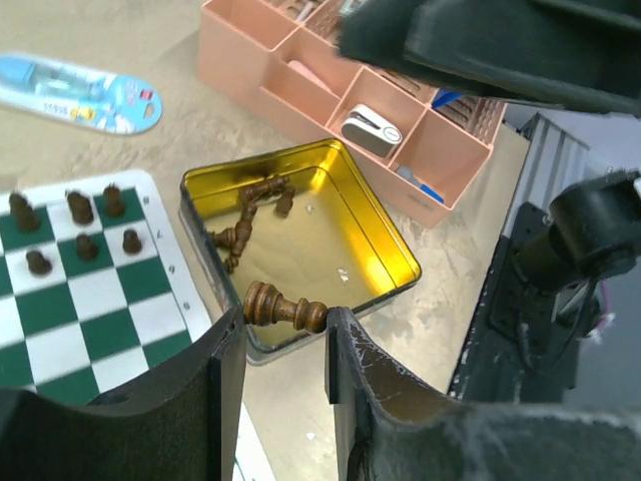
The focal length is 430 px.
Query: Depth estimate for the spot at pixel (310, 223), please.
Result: 0.445m
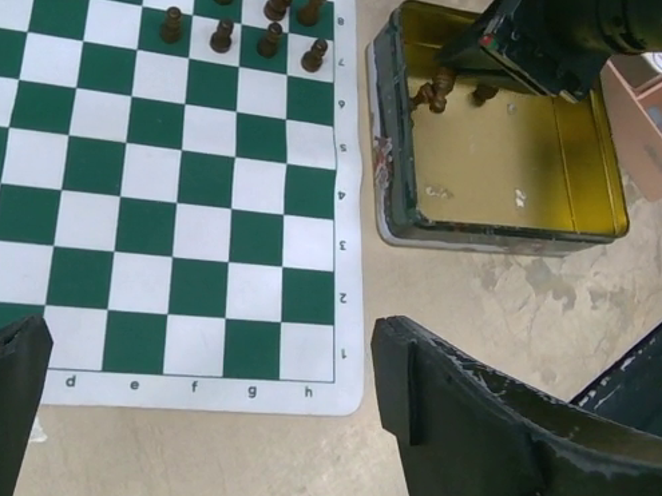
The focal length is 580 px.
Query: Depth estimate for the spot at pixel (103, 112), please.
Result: 0.365m
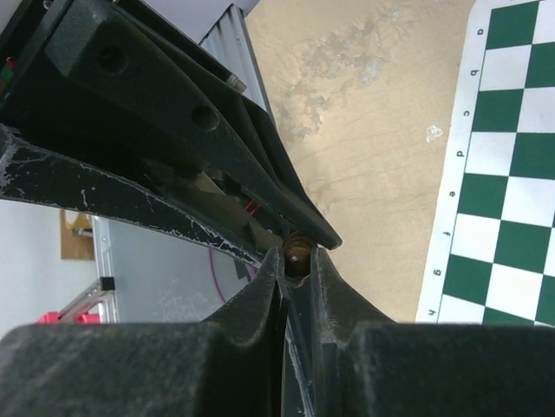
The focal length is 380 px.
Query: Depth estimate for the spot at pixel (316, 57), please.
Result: 0.474m
